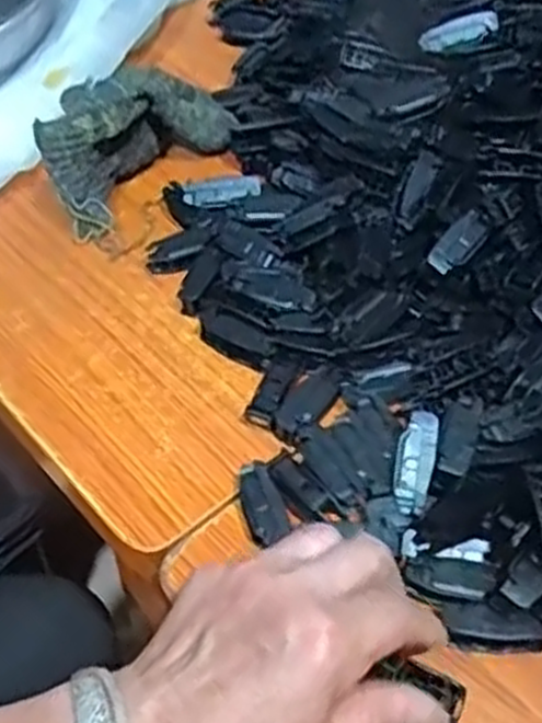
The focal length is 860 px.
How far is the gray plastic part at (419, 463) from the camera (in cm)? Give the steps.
Endpoints: (425, 410), (405, 514)
Physical size ≈ 5.0 cm
Apparent size = √((425 − 405)² + (514 − 410)²) = 106 px
Distance = focal length × physical size / apparent size = 860 × 5.0 / 106 = 40.6 cm
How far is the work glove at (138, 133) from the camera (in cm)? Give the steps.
Endpoints: (73, 230), (235, 117)
Physical size ≈ 12.8 cm
Apparent size = √((235 − 73)² + (230 − 117)²) = 198 px
Distance = focal length × physical size / apparent size = 860 × 12.8 / 198 = 55.6 cm
